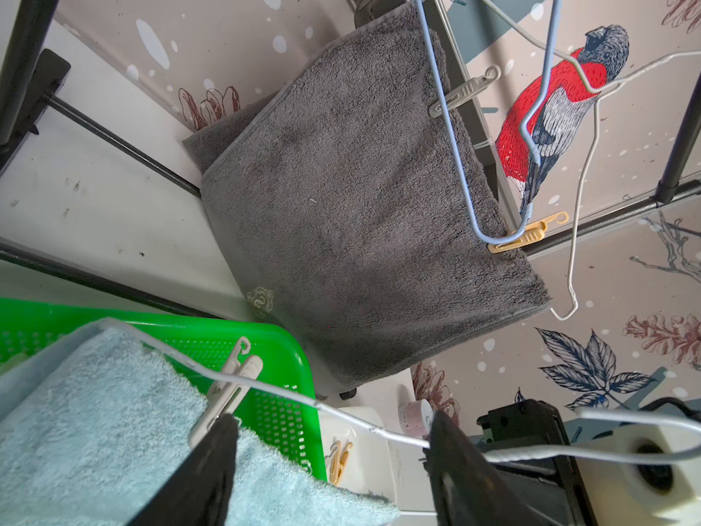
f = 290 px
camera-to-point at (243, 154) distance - 14.9in
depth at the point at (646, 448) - 6.5in
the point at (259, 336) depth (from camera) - 14.1in
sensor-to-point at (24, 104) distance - 11.3in
